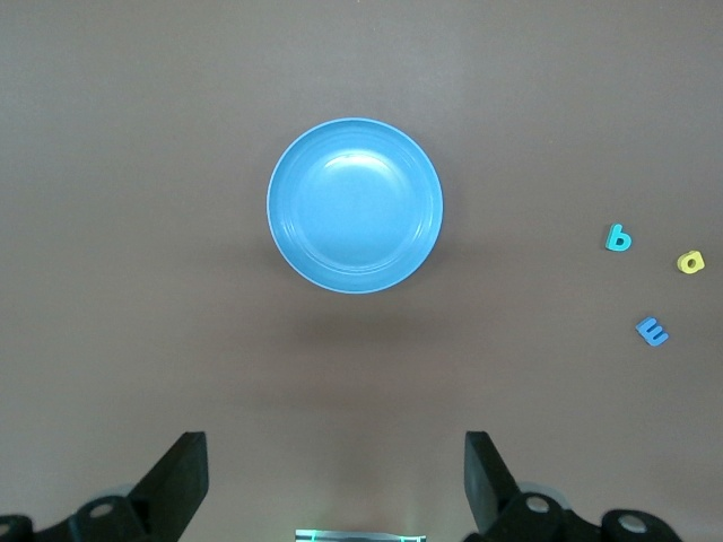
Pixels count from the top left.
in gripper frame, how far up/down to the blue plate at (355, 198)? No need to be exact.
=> 12 centimetres up
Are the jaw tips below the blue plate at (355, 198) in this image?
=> yes
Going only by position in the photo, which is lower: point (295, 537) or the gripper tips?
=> point (295, 537)
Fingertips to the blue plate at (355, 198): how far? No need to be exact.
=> 38 centimetres
